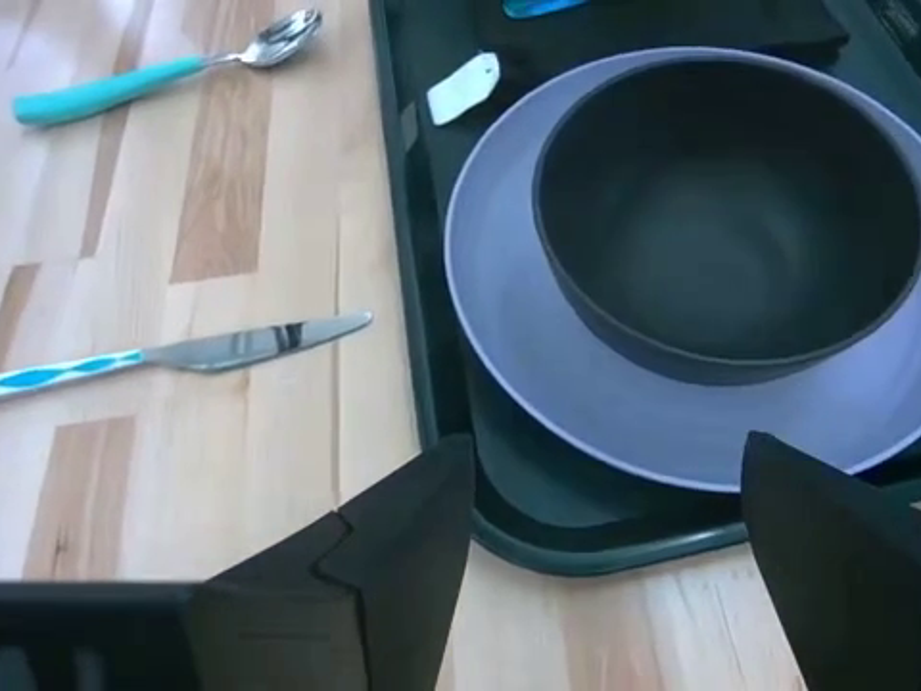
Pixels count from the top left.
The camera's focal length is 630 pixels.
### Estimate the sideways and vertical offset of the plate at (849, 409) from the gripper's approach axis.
You'd move 0.121 m to the right and 0.065 m down.

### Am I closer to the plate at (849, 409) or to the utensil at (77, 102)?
The plate is nearest.

